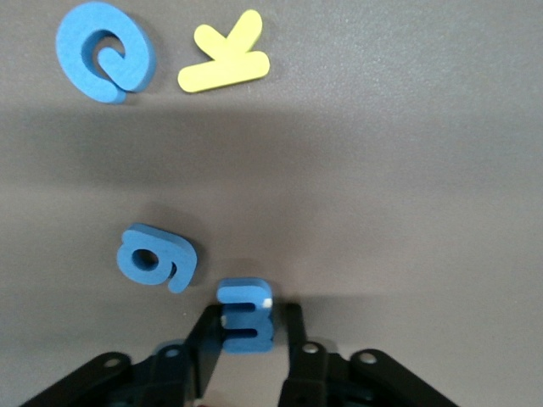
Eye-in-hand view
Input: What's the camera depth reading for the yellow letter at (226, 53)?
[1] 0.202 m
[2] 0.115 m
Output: 2
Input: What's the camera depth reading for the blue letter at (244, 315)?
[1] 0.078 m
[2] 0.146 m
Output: 2
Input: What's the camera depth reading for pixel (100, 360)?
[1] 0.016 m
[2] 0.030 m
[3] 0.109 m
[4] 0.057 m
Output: 3
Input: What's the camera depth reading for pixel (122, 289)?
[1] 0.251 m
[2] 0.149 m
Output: 2
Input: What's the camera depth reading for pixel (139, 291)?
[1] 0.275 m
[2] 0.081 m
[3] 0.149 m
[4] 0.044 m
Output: 3
